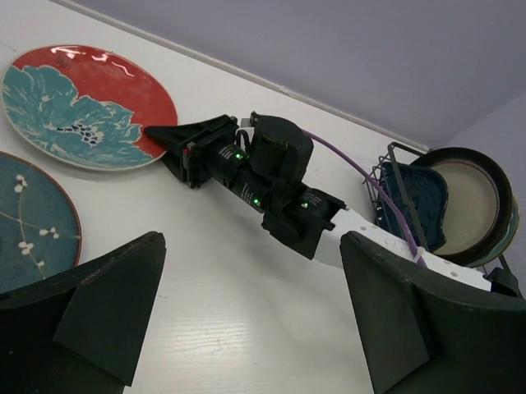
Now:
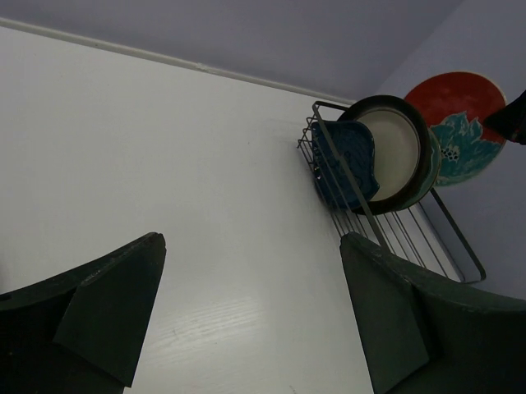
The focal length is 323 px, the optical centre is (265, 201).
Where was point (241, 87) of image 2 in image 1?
[318, 115]
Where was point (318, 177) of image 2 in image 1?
[379, 218]
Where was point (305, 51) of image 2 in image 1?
[387, 90]
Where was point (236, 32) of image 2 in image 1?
[324, 62]
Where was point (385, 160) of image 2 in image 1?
[455, 214]
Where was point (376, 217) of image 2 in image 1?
hidden
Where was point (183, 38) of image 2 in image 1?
[273, 61]
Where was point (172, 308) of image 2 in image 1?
[221, 317]
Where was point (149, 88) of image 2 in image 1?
[234, 102]
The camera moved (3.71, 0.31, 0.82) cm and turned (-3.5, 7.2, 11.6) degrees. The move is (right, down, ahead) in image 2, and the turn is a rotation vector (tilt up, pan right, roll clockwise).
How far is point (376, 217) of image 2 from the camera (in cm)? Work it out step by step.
Same point in image 1: hidden, so can't triangulate
Estimated depth: about 70.5 cm
